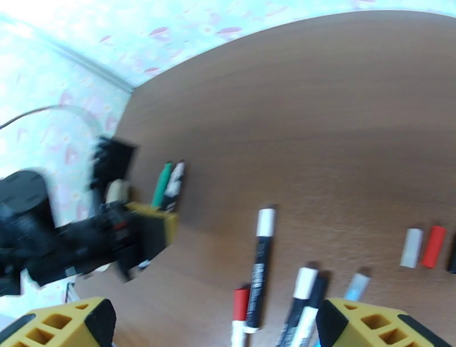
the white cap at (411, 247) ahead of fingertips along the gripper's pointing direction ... 6.4 cm.
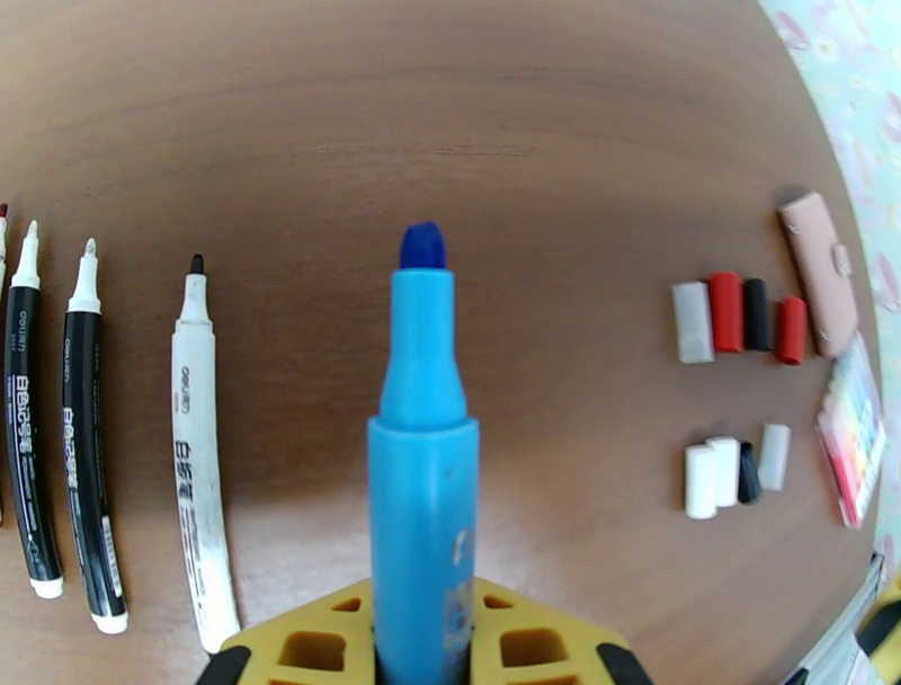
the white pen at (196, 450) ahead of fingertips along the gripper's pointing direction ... 4.6 cm.
